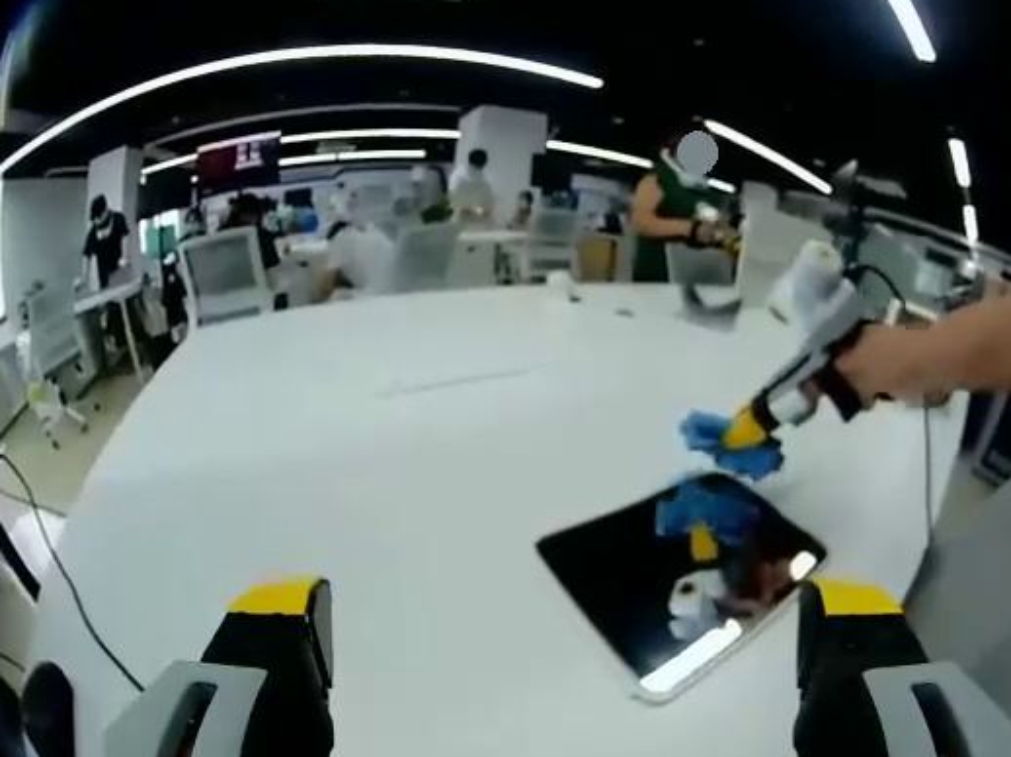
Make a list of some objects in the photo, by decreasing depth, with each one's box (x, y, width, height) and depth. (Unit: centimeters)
- gray office chair: [353, 183, 41, 41]; 474.9 cm
- wall-mounted monitor: [531, 152, 47, 41]; 387.9 cm
- gray office chair: [515, 209, 65, 74]; 302.4 cm
- gray office chair: [390, 222, 71, 71]; 204.8 cm
- gray office chair: [666, 244, 70, 41]; 162.0 cm
- gray office chair: [178, 226, 95, 102]; 141.8 cm
- black tablet: [537, 474, 289, 226]; 25.5 cm

